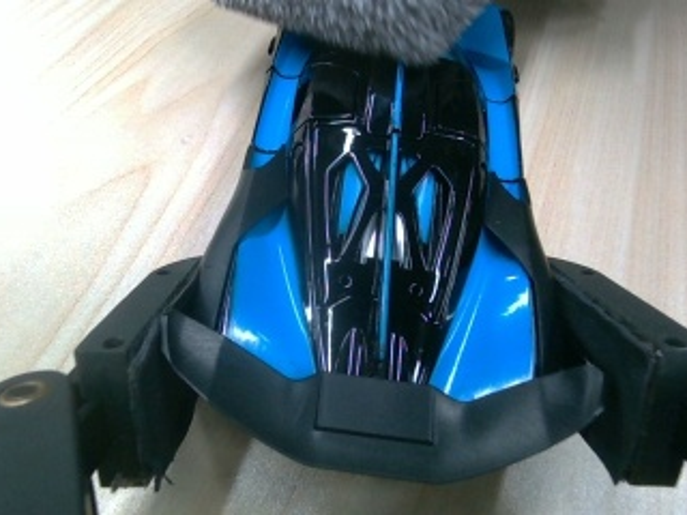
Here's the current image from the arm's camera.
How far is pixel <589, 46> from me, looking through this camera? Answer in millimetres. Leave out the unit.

174

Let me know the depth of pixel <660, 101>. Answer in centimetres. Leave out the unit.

16.1

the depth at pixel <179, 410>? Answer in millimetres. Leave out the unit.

76

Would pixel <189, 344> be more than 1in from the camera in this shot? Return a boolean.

True

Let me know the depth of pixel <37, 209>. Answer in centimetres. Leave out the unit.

12.0

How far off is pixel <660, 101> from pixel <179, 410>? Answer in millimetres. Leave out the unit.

177

